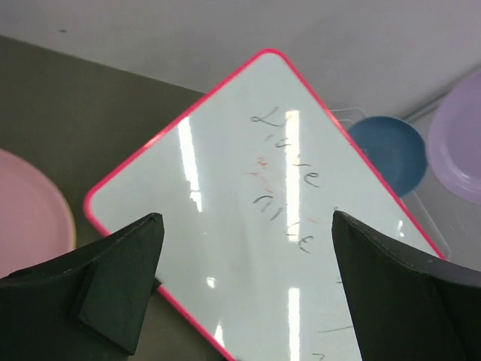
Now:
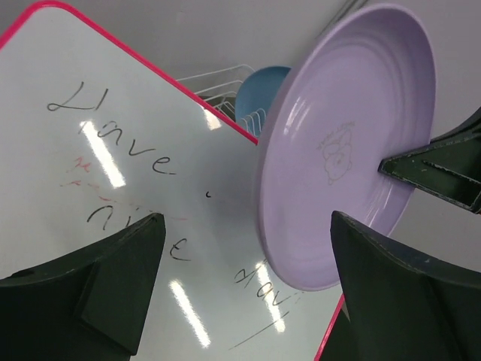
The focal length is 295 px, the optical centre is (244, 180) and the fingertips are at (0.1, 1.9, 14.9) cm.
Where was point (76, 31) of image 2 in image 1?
[283, 71]
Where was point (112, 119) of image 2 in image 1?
[287, 137]
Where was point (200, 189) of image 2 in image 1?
[332, 203]
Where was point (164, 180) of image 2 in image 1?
[310, 189]
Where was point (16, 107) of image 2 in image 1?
[233, 114]
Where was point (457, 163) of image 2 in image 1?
out of view
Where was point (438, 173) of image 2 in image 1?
out of view
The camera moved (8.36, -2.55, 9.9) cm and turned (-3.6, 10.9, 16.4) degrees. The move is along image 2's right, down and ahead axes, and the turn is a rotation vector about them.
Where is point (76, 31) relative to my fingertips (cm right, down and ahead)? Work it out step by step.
Match in image 1: (283, 71)
Lens distortion: small
Without the rotation = (283, 71) rotated by (3.6, -10.9, -16.4) degrees = (192, 50)
Shift in x = 192 - 76 = 116 px
Pixels from centre = 192 - 244 = -52 px
Depth = (focal length * move right - pixels from centre * move ahead) / shift = (295 * 8.36 - (-52) * 9.9) / 116 = (2466.2 - (-514.8)) / 116 = 2981 / 116 = 25.7 cm
Right of the camera: about -14.9 cm
Down from the camera: about -13.3 cm
From the fingertips = (right, down, depth) - fingertips = (-14.9, -13.3, 25.7) - (0.1, 1.9, 14.9) = (-15.0, -15.2, 10.8) cm
Between the fingers? no
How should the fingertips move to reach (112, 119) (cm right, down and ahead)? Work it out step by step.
Match in image 1: (287, 137)
Lens distortion: small
Without the rotation = (287, 137) rotated by (3.6, -10.9, -16.4) degrees = (215, 116)
Shift in x = 215 - 112 = 103 px
Pixels from centre = 215 - 244 = -29 px
Depth = (focal length * move right - pixels from centre * move ahead) / shift = (295 * 8.36 - (-29) * 9.9) / 103 = (2466.2 - (-287.1)) / 103 = 2753.3 / 103 = 26.7 cm
Right of the camera = (x - centre x) * depth / focal length = (112 - 244) * 26.7 / 295 = -11.9 cm
Down from the camera = (y - centre y) * depth / focal length = (119 - 180) * 26.7 / 295 = -5.5 cm
From the fingertips = (right, down, depth) - fingertips = (-11.9, -5.5, 26.7) - (0.1, 1.9, 14.9) = (-12.0, -7.4, 11.8) cm
Between the fingers? no
